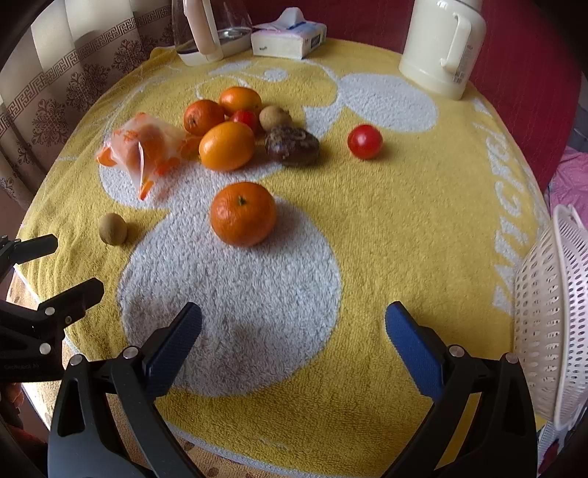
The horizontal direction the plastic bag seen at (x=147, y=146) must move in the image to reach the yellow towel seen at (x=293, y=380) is right.
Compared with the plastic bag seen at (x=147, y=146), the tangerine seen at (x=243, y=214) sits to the right in the photo.
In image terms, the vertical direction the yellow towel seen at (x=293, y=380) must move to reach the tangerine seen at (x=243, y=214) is up.
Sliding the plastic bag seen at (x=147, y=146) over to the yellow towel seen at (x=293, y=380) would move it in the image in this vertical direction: down.
